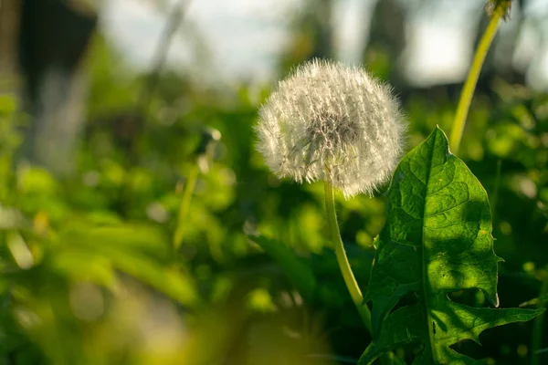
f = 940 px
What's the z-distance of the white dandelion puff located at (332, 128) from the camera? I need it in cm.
28.4
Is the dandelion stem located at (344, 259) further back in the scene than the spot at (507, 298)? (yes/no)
no
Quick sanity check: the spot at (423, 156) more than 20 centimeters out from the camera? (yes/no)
yes
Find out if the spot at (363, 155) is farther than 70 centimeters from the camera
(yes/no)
no
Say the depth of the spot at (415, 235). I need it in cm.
28.3
